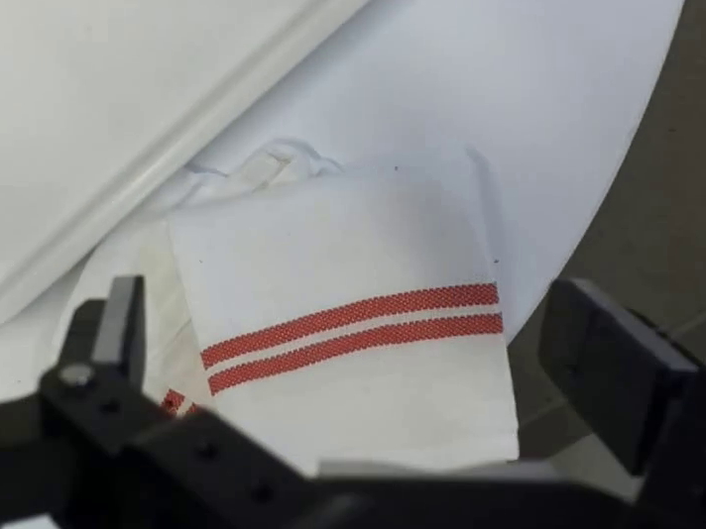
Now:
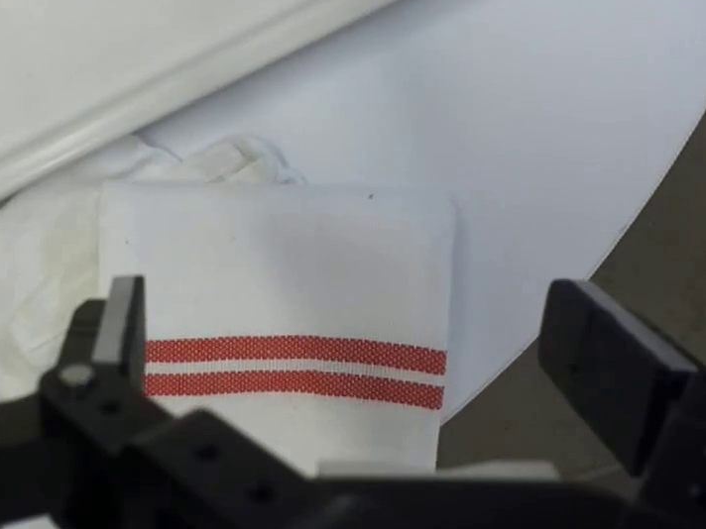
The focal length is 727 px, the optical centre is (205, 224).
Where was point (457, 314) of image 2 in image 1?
[500, 244]
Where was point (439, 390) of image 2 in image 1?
[498, 316]
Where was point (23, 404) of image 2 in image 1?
on the gripper
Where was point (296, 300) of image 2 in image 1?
[355, 271]
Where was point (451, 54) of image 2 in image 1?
[436, 25]
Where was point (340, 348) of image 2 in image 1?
[403, 301]
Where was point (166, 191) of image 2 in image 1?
[221, 209]
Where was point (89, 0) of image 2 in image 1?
[114, 66]
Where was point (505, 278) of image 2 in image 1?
[534, 203]
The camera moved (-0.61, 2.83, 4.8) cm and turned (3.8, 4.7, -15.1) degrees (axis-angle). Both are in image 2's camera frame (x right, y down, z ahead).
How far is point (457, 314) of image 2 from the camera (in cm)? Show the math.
Match in image 1: (500, 244)
Lens distortion: small
With the camera's turn undone = (500, 244) rotated by (-3.8, -4.7, 15.1) degrees = (414, 358)
Shift in y = 358 - 314 = 44 px
Pixels from centre = 358 - 224 = 134 px
Depth = (focal length × move down - pixels from centre × move ahead) / shift = (727 × 2.83 - 134 × 4.8) / 44 = (2057.41 - 643.2) / 44 = 1414.21 / 44 = 32.1 cm
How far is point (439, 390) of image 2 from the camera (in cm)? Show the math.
Match in image 1: (498, 316)
Lens distortion: small
With the camera's turn undone = (498, 316) rotated by (-3.8, -4.7, 15.1) degrees = (395, 427)
Shift in x = 395 - 439 = -44 px
Pixels from centre = 395 - 205 = 190 px
Depth = (focal length × move right - pixels from centre × move ahead) / shift = (727 × (-0.61) - 190 × 4.8) / (-44) = (-443.47 - 912) / (-44) = -1355.47 / (-44) = 30.8 cm
